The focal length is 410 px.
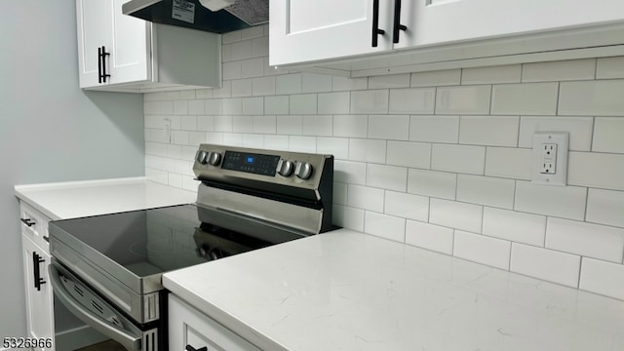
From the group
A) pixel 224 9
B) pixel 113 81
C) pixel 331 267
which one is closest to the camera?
pixel 331 267

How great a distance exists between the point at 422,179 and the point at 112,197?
1.52m

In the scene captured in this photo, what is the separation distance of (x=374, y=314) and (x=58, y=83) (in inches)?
87.1

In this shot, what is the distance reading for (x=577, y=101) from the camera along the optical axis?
0.89 m

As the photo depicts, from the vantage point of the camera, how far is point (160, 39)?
1.75 meters

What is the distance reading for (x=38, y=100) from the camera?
215 cm

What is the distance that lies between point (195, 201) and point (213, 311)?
1.18m

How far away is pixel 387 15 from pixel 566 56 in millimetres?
387

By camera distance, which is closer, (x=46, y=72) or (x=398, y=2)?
(x=398, y=2)

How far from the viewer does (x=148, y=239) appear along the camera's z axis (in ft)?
4.27

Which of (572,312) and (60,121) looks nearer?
(572,312)

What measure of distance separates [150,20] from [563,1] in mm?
1556

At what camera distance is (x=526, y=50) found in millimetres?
821

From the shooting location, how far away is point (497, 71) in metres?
1.00

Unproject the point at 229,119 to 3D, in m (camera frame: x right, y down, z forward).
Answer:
(-0.38, -0.26, 1.90)

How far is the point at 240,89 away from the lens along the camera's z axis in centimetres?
182

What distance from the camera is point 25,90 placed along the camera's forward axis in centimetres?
211

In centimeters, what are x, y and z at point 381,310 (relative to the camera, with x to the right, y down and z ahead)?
(13, 26, 77)

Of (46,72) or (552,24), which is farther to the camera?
(46,72)

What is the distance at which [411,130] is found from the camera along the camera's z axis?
3.93 feet

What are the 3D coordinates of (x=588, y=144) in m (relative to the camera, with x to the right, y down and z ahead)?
(0.59, -0.07, 0.88)

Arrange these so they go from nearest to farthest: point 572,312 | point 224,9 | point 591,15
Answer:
point 591,15
point 572,312
point 224,9

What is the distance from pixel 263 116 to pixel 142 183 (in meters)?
1.13
